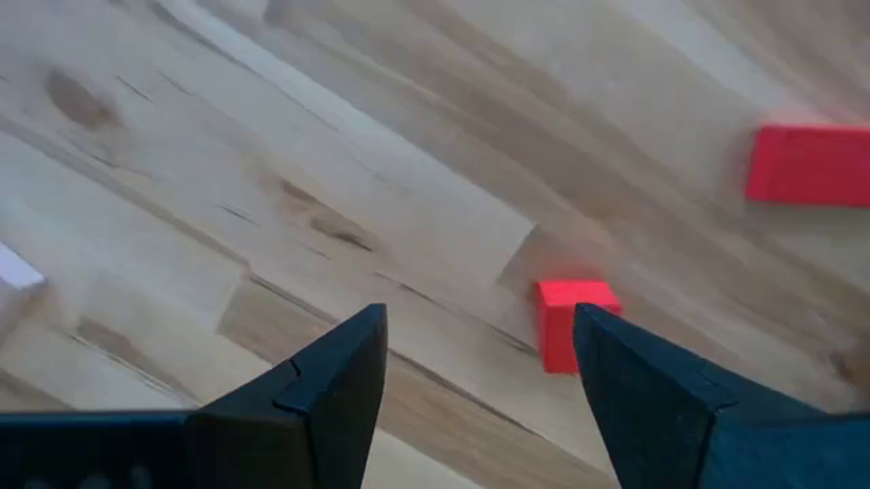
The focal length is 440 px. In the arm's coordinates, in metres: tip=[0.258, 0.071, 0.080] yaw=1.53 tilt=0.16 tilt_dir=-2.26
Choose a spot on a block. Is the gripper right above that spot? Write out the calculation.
Block: at (810, 160)
Spot straight below the gripper: (494, 232)
Offset right in the image ≈ 0.123 m
Offset up in the image ≈ 0.034 m
Image right, in the arm's axes = (cos(yaw), sin(yaw)) = (cos(1.53), sin(1.53)) = (0.041, 0.999)
Image up, in the arm's axes = (-sin(yaw), cos(yaw)) = (-0.999, 0.041)
Move = offset right × image right + offset up × image up = 0.123 × (0.041, 0.999) + 0.034 × (-0.999, 0.041) = (-0.029, 0.124) m
Goal = tip + move = (0.258, 0.071) + (-0.029, 0.124) = (0.229, 0.195) m
Length of the move = √((-0.029)² + 0.124²) = 0.127 m
Lined up (within 0.02 m)? 0.127 ≥ 0.02, so no
